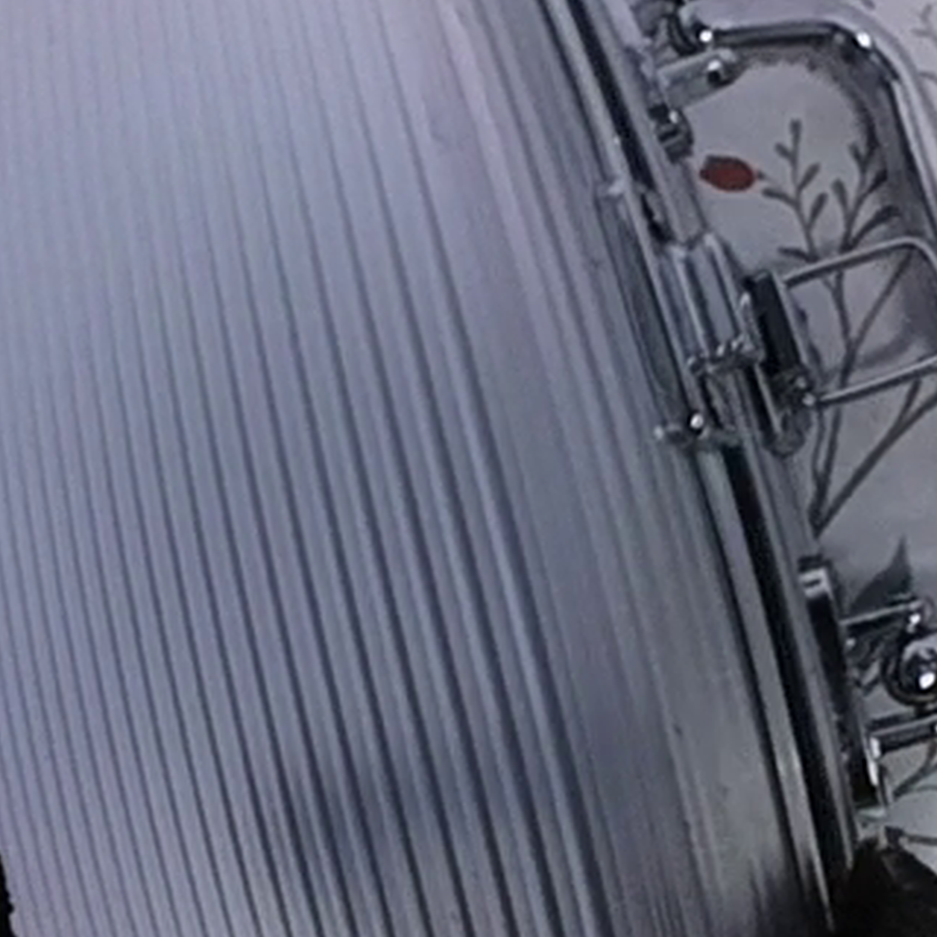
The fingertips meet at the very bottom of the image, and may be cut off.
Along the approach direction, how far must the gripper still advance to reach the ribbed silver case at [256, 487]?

Approx. 1.4 in.

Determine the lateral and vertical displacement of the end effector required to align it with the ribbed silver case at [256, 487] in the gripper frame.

0.8 in left; 1.2 in up.

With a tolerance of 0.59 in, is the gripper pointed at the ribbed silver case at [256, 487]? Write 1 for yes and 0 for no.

0

